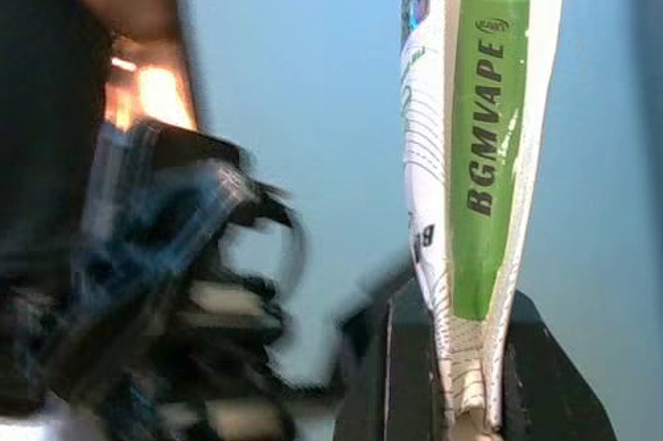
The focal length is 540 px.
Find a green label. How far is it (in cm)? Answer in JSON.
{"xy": [489, 98], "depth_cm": 8.5}
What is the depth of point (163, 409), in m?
0.135
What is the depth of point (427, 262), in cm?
8.3
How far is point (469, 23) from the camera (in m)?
0.087
